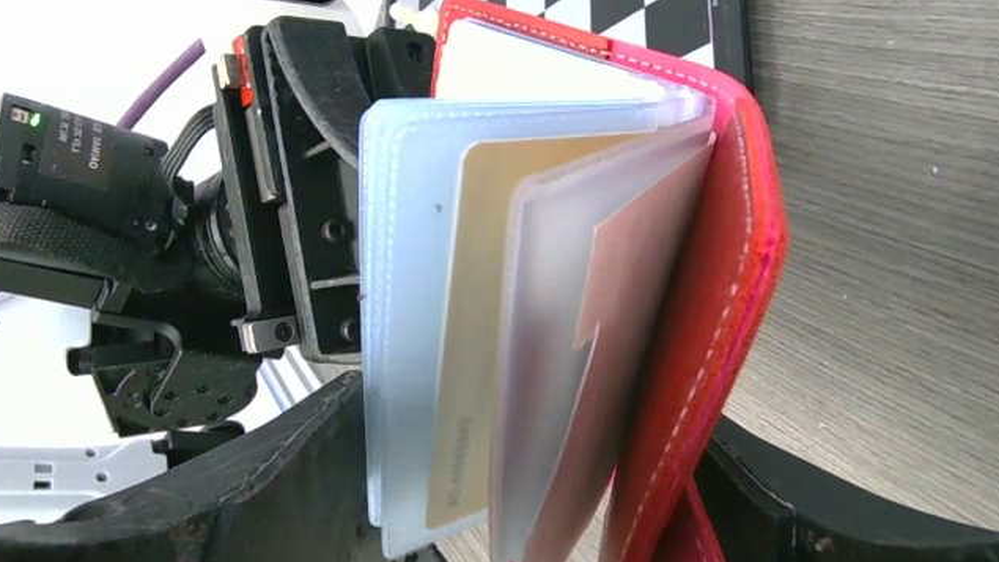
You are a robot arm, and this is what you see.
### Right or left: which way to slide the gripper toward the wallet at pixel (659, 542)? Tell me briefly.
To bring the tool in line with the wallet at pixel (659, 542), nudge it right.

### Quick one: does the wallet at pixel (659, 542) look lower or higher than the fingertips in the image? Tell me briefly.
In the image, the wallet at pixel (659, 542) appears lower than the fingertips.

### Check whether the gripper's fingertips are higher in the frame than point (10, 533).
Yes.

